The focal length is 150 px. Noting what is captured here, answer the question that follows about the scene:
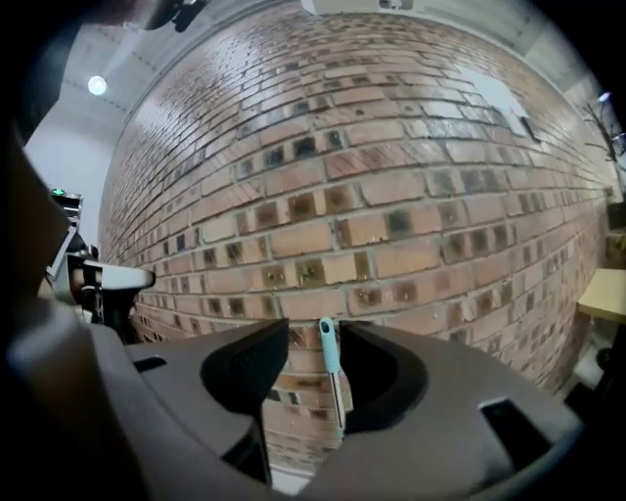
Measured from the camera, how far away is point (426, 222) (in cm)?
21.0

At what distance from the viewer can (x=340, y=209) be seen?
242mm

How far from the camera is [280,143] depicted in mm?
270

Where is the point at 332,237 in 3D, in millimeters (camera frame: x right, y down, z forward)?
(29, -18, 245)

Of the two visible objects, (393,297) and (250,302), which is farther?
(250,302)

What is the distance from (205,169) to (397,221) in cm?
47.3

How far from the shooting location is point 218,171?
306mm

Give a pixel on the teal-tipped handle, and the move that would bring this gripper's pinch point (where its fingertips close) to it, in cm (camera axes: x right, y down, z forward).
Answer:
[333, 377], offset (4.3, 19.8, 12.5)

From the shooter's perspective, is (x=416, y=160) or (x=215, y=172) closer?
(x=416, y=160)

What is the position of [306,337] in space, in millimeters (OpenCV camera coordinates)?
(-15, 167, 252)

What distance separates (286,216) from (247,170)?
148 mm

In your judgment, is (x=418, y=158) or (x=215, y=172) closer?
(x=418, y=158)

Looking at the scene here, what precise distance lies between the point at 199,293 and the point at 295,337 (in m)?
0.28

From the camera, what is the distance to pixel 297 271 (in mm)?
257

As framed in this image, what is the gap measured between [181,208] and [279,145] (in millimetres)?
338

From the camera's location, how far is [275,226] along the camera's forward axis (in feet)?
0.88

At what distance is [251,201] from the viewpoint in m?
0.28

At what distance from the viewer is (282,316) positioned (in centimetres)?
26.2
